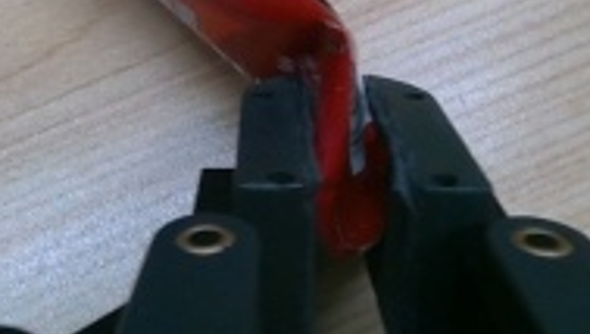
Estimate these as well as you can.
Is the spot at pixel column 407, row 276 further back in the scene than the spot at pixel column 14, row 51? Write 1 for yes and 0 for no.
0
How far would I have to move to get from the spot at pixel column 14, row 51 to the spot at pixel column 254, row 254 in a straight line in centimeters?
7.8 cm
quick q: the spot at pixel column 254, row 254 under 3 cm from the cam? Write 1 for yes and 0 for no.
0
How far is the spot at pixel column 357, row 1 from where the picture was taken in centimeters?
13.1 cm
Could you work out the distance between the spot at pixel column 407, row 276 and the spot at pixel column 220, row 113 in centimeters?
5.4 cm
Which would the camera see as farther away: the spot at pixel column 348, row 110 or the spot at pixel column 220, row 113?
The spot at pixel column 220, row 113
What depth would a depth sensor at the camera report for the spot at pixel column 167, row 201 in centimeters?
11.1 cm
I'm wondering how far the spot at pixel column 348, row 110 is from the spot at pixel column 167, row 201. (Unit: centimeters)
3.6 cm
